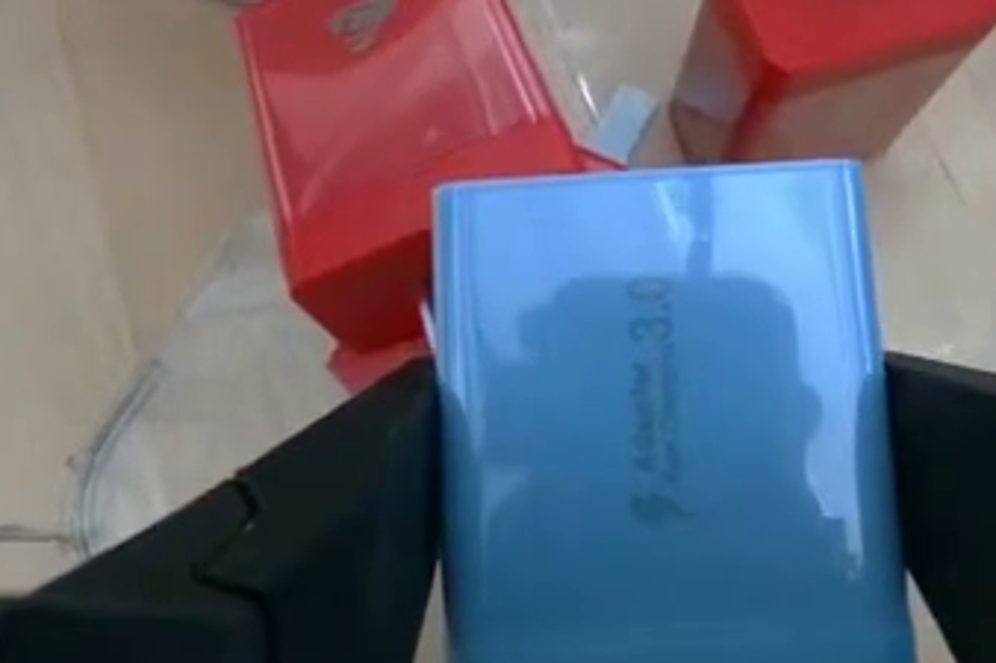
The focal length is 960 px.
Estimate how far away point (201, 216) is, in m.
0.196
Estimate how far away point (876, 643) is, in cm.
8.9
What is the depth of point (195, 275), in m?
0.192
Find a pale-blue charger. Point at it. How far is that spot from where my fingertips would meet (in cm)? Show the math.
Where the fingertips would meet: at (668, 403), depth ≈ 10.9 cm
Pale-blue charger: at (667, 434), depth ≈ 9.3 cm
Ahead = object depth - fingertip depth = 9.3 - 10.9 = -1.6 cm
Right of the fingertips ≈ -0.2 cm
Down from the fingertips ≈ 0.0 cm
Straight-line distance = √(ahead² + right² + down²) = √((-1.6)² + (-0.2)² + 0.0²) = 1.6 cm
